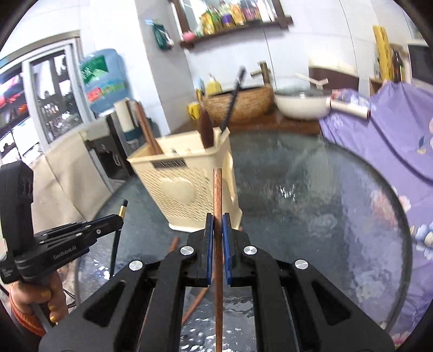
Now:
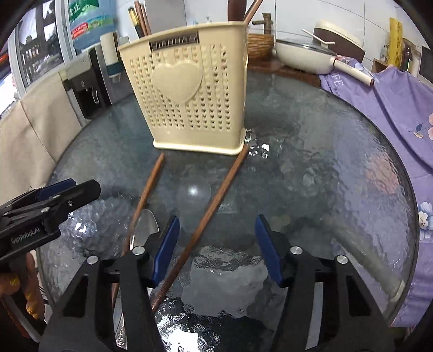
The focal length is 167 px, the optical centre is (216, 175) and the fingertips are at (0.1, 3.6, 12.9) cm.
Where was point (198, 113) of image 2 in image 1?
[198, 210]
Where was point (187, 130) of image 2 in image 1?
[193, 220]
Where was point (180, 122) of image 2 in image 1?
[187, 215]
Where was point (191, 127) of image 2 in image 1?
[195, 218]
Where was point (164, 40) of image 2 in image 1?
[162, 162]
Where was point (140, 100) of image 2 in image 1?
[154, 198]
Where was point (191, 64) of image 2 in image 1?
[185, 181]
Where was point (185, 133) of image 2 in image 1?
[192, 221]
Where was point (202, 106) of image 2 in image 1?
[200, 206]
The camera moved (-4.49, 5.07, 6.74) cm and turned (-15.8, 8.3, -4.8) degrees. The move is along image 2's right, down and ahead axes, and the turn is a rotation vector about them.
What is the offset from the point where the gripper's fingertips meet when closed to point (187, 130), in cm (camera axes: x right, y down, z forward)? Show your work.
Match in image 1: (193, 220)
Lens distortion: too large to triangulate
Estimated depth ≈ 20.2 cm
Right of the camera ≈ -3.6 cm
Down from the camera ≈ -5.6 cm
Offset = (right, down, depth) - fingertips = (-3.6, -5.6, 20.2) - (0.1, 3.6, 12.9) = (-3.7, -9.2, 7.3) cm
If I closed now, would that point be between the fingertips? no
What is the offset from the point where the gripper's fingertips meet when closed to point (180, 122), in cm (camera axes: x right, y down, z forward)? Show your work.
Match in image 1: (187, 215)
Lens distortion: too large to triangulate
Estimated depth ≈ 19.5 cm
Right of the camera ≈ -4.4 cm
Down from the camera ≈ -6.4 cm
Offset = (right, down, depth) - fingertips = (-4.4, -6.4, 19.5) - (0.1, 3.6, 12.9) = (-4.5, -10.0, 6.6) cm
If I closed now, would that point be between the fingertips? no
